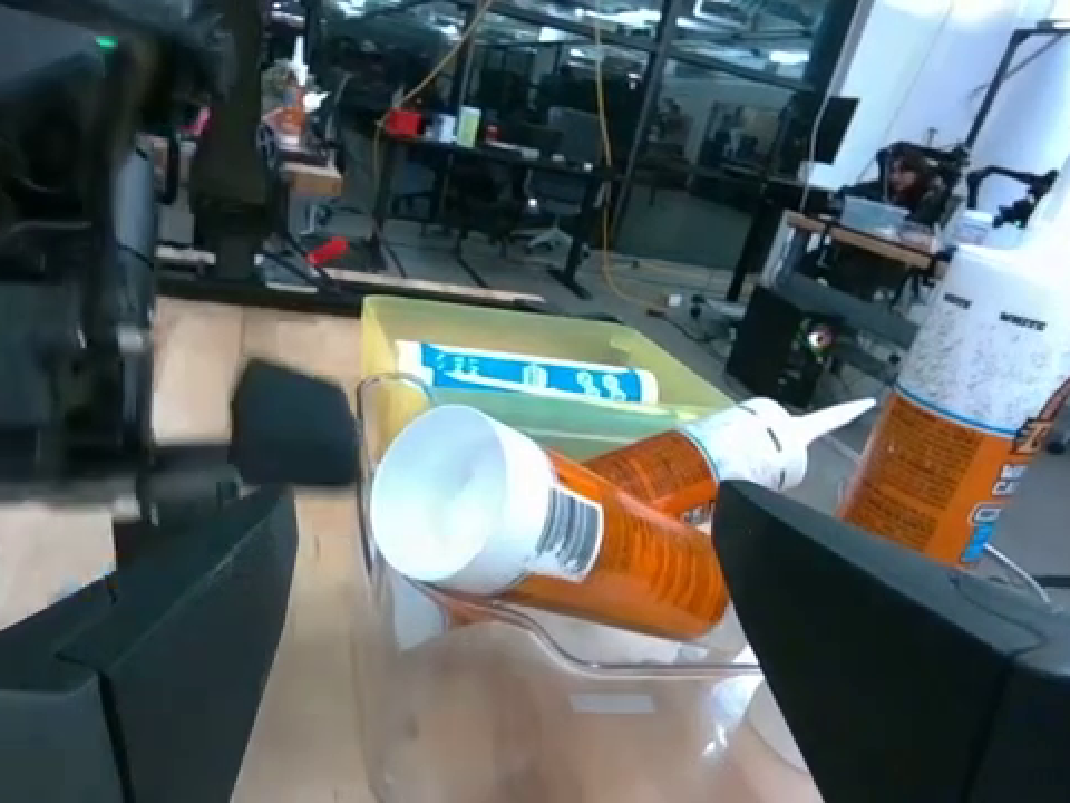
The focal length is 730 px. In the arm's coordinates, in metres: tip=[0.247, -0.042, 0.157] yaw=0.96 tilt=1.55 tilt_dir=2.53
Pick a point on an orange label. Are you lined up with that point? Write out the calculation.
Orange label: pixel (944, 467)
Where the gripper would land if it went straight down: below the picture
Gap right in the picture: about 0.166 m
Gap up in the picture: about 0.127 m
Picture right, in the arm's axes = (cos(yaw), sin(yaw)) = (cos(0.96), sin(0.96)) = (0.574, 0.819)
Picture up, in the arm's axes = (-sin(yaw), cos(yaw)) = (-0.819, 0.574)
Move = gap right * picture right + gap up * picture up = 0.166 * (0.574, 0.819) + 0.127 * (-0.819, 0.574) = (-0.009, 0.209) m
Target = tip + move = (0.247, -0.042) + (-0.009, 0.209) = (0.238, 0.167) m
Distance to move = sqrt((-0.009)^2 + 0.209^2) = 0.209 m
Lined up (within 0.02 m)? 0.209 >= 0.02, so no
